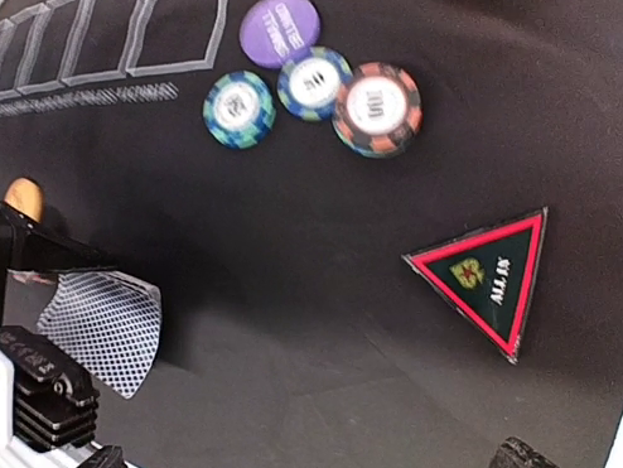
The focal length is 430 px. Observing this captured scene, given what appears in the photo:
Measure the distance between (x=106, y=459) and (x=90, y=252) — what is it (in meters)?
0.156

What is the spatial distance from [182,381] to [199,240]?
8.1 cm

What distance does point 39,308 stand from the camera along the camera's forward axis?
0.276 m

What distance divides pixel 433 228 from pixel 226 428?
0.150 m

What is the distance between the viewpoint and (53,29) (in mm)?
311

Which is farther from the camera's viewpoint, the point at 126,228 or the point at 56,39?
the point at 56,39

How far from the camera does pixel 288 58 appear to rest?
220mm

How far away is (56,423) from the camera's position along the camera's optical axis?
0.367ft

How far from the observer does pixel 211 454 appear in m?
0.215

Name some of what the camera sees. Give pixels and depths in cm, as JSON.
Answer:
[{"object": "purple disc", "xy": [280, 28], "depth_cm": 22.3}, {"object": "triangle marker", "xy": [486, 278], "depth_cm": 17.0}]

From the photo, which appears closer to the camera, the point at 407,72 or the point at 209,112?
the point at 407,72

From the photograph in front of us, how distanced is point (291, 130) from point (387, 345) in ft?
0.382

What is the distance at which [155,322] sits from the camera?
0.215 meters

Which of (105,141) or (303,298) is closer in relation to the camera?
(303,298)

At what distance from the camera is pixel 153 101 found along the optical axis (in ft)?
0.831

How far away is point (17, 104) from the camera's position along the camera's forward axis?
317mm

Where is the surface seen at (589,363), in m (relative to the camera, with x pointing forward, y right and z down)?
(0.157, 0.124, 0.056)

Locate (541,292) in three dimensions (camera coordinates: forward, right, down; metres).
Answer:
(0.169, 0.101, 0.025)
